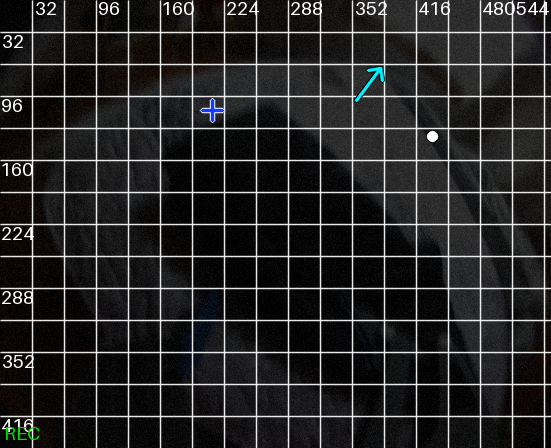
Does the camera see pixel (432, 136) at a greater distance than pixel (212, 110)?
Yes.

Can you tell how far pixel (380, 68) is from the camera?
126.9 centimetres.

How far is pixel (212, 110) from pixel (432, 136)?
123.5 centimetres.

